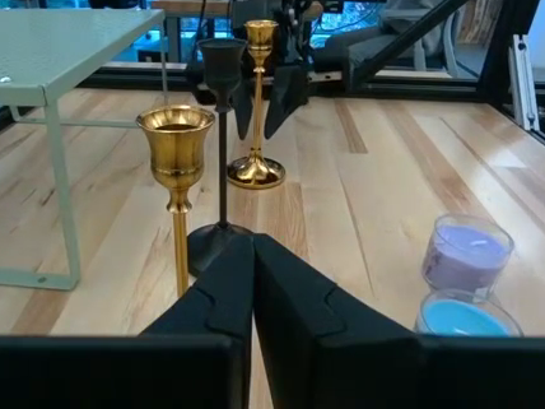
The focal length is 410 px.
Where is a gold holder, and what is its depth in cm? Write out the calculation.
Location: (256, 172)
Edge pixels: (255, 21), (255, 189)
Span in the image = 189 − 21 = 168 px
True span ≈ 17.1 cm
Distance = focal length × true span / span in the image = 410 × 17.1 / 168 = 41.7 cm
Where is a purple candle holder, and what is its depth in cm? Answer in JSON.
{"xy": [471, 245], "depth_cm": 30.2}
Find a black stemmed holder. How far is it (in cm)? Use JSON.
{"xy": [222, 50], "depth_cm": 26.5}
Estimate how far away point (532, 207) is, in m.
0.409
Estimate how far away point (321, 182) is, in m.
0.453
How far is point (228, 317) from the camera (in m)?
0.063
